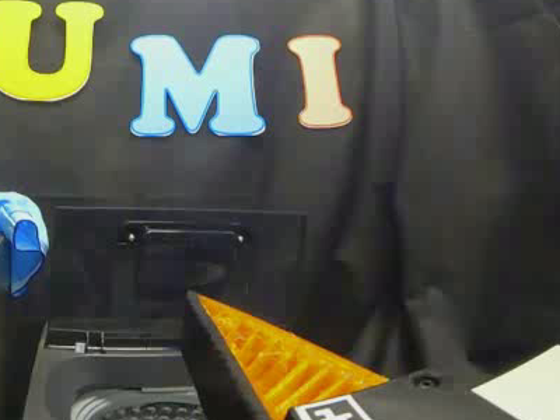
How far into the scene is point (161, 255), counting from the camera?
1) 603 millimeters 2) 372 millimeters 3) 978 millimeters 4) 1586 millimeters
1
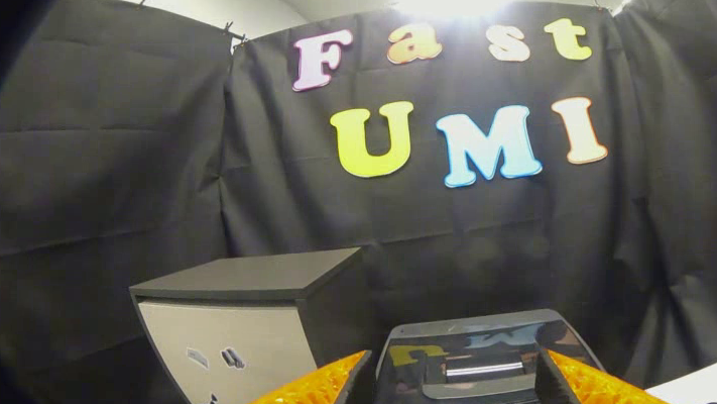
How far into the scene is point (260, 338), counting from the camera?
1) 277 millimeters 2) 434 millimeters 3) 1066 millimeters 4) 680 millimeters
2
